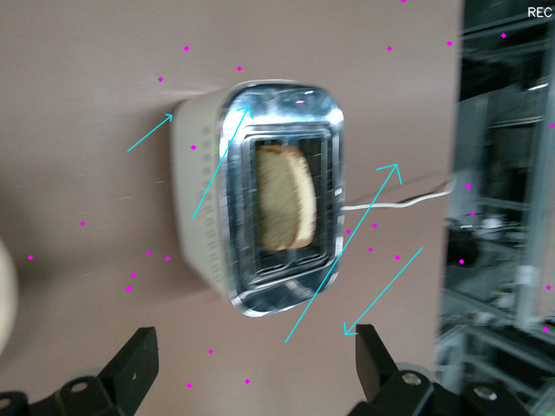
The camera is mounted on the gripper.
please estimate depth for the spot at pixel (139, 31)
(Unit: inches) 16.1 inches
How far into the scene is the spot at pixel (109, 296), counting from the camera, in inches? 17.5 inches
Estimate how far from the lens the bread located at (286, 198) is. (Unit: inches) 12.6 inches
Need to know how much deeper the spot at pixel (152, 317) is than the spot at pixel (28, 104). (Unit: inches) 4.7 inches
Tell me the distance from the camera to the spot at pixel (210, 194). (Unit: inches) 13.3 inches
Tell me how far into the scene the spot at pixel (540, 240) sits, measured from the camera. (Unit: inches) 49.3 inches
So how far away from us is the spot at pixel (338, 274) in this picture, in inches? 26.5 inches
